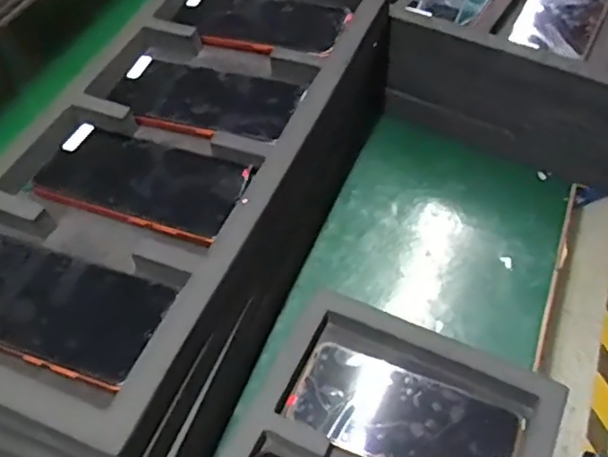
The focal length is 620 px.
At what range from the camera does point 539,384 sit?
48.8cm

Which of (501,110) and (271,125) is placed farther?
(501,110)

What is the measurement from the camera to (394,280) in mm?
587

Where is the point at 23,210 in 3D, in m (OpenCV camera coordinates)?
(-0.204, -0.013, 0.452)

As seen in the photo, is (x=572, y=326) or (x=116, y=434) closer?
(x=116, y=434)

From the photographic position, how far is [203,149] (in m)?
0.496

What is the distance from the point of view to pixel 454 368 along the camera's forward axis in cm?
51.2

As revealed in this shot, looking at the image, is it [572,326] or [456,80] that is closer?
[456,80]

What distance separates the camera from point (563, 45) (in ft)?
2.151

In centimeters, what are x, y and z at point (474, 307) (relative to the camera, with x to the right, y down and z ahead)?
(15.6, 7.3, 56.9)

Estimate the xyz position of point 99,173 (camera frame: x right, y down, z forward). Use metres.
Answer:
(-0.164, -0.044, 0.499)

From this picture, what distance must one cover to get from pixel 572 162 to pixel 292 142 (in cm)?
33.6

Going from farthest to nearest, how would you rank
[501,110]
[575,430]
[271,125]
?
1. [575,430]
2. [501,110]
3. [271,125]

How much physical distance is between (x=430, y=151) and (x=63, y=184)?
400 millimetres

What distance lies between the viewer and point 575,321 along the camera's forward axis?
137.7 cm

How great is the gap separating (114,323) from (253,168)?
15.5 centimetres

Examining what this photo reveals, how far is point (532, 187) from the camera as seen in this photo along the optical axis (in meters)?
0.677

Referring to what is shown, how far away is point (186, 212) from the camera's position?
46.8 centimetres

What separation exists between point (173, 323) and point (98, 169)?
0.176 meters

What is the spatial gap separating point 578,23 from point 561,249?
0.777 feet

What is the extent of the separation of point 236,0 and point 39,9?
668 millimetres

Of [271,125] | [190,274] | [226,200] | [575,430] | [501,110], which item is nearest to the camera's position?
[190,274]

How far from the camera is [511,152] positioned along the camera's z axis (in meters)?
0.683
